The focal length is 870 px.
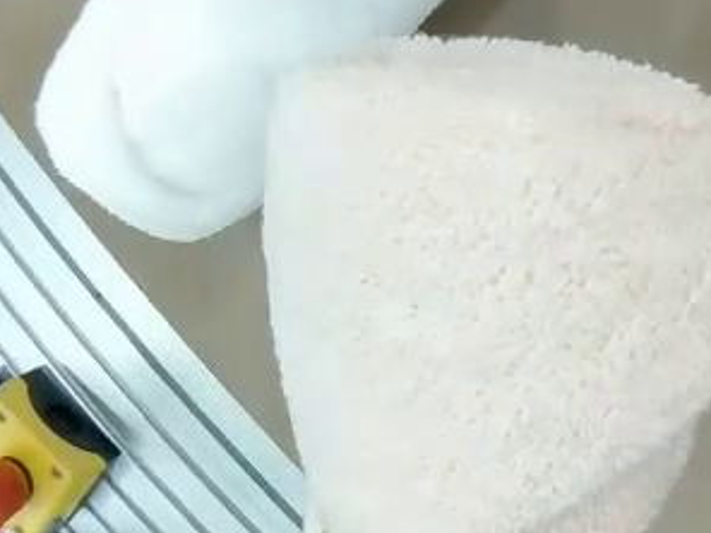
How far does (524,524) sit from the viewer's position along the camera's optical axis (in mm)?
100

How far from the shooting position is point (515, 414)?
0.313 ft

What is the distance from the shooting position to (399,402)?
3.96 inches

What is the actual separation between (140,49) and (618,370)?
18.4cm

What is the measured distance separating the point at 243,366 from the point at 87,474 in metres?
0.231

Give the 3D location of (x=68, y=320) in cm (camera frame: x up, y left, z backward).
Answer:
(-3.2, 18.0, -52.6)

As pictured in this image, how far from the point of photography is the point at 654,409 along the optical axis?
0.093 m

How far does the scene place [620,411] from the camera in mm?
93

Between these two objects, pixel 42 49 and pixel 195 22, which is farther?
pixel 42 49

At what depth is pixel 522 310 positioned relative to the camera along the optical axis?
0.303ft

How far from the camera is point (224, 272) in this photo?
325 mm

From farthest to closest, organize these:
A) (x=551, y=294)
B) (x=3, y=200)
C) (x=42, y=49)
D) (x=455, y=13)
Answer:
1. (x=3, y=200)
2. (x=42, y=49)
3. (x=455, y=13)
4. (x=551, y=294)

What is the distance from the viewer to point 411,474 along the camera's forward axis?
102mm

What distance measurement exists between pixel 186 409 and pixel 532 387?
0.445 metres

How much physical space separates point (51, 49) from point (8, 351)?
28.0 cm

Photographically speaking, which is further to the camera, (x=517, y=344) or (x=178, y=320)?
(x=178, y=320)

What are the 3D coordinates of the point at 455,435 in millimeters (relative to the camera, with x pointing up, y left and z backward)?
(-19, -11, -99)

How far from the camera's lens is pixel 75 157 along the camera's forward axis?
250mm

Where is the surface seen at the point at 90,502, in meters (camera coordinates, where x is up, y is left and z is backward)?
(-0.155, 0.181, -0.554)

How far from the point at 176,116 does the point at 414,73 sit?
15.5cm

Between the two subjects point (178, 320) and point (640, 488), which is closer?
point (640, 488)

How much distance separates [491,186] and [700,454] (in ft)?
0.781

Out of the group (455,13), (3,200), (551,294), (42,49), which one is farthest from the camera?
(3,200)
